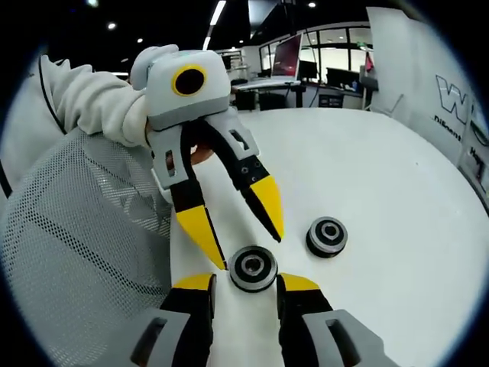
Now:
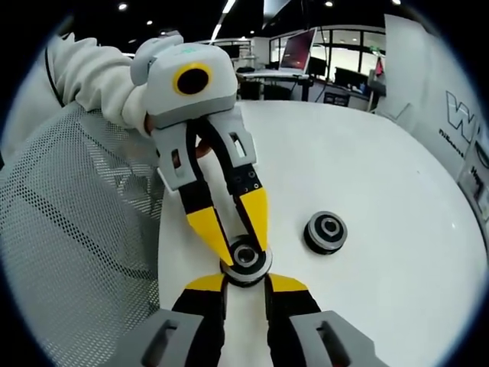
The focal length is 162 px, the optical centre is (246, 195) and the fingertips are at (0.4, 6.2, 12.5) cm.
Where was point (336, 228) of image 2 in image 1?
[336, 231]
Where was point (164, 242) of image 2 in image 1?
[175, 257]
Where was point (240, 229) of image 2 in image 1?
[245, 242]
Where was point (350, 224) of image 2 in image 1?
[351, 226]
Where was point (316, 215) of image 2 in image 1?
[316, 222]
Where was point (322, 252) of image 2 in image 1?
[325, 256]
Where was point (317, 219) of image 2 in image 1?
[317, 225]
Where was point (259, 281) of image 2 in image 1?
[268, 287]
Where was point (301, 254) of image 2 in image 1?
[304, 259]
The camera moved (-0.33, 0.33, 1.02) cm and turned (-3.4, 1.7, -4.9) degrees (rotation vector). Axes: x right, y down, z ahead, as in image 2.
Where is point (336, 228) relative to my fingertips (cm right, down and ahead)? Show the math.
Match in image 1: (336, 231)
Lens distortion: large, but it has little effect on this depth
With the camera's turn undone = (336, 231) rotated by (3.4, -1.7, 4.9) degrees = (326, 228)
Disparity in x = 326 - 336 = -10 px
Pixels from centre = 326 - 246 = 80 px
Depth = (focal length · move right - pixels from centre · move ahead) / disparity = (162 · (-0.33) - 80 · 1.02) / (-10) = (-53.46 - 81.6) / (-10) = -135.06 / (-10) = 13.5 cm
Right of the camera ≈ 8.5 cm
Down from the camera ≈ 3.1 cm
From the fingertips = (right, down, depth) - fingertips = (8.5, 3.1, 13.5) - (0.4, 6.2, 12.5) = (8.1, -3.1, 1.0) cm
Would closing now pinch that exact spot? no
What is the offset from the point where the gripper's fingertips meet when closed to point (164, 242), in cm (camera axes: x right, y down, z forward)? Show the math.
Match in image 1: (175, 257)
Lens distortion: too large to triangulate
Estimated depth ≈ 14.8 cm
Right of the camera ≈ -8.5 cm
Down from the camera ≈ 4.9 cm
From the fingertips = (right, down, depth) - fingertips = (-8.5, 4.9, 14.8) - (0.4, 6.2, 12.5) = (-8.9, -1.3, 2.3) cm
Would closing now pinch that exact spot? no
